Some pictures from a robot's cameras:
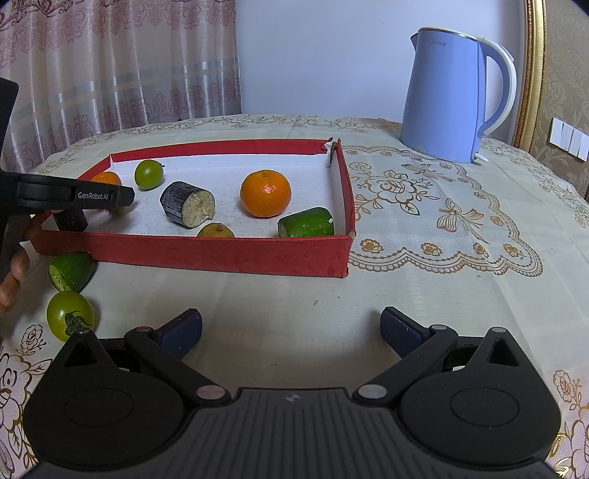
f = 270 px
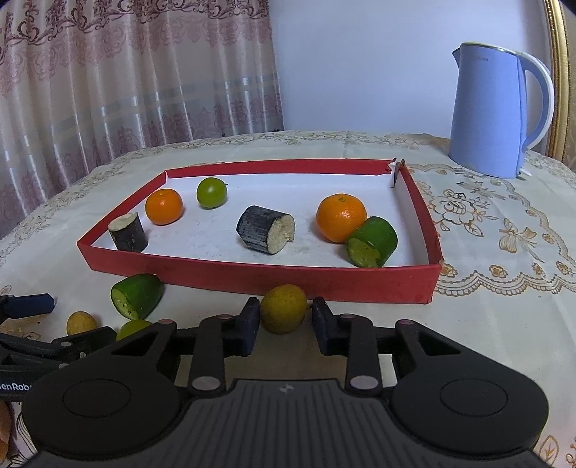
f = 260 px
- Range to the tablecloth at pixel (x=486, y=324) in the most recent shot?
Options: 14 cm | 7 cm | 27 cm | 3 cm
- 14 cm
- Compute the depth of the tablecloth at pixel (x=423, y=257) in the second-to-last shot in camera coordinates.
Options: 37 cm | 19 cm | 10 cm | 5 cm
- 19 cm
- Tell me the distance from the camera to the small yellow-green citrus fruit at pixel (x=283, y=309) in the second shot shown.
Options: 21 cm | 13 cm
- 13 cm
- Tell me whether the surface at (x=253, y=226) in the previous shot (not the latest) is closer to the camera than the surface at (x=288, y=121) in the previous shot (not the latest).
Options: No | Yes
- Yes
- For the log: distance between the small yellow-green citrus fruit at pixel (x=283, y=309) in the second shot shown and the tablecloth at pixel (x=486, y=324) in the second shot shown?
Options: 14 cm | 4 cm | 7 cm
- 14 cm
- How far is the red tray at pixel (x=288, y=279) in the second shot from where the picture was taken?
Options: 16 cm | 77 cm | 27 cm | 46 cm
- 16 cm
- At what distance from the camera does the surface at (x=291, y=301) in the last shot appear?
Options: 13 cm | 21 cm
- 13 cm
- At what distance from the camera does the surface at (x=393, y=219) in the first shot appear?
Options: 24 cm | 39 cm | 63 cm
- 24 cm
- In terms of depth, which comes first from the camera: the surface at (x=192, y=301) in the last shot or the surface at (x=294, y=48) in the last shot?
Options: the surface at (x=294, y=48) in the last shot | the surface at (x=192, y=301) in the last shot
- the surface at (x=192, y=301) in the last shot
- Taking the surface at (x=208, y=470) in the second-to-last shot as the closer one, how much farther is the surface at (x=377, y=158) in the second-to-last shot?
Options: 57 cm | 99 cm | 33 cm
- 33 cm
